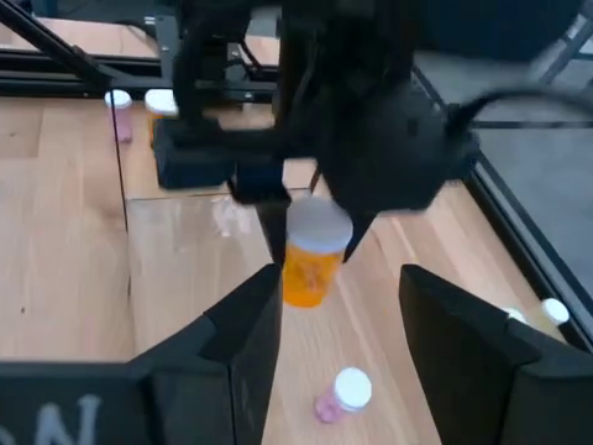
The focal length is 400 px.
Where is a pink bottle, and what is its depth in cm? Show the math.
Position in the image: (346, 396)
Edges: (331, 386), (356, 410)
Span in the image = sqrt((356 - 331)**2 + (410 - 386)**2) = 35 px
Real span ~ 2.2 cm
Distance = focal length * real span / span in the image = 400 * 2.2 / 35 = 25.1 cm
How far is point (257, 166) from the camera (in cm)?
20.6
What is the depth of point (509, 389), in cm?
6.1
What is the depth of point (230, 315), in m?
0.077
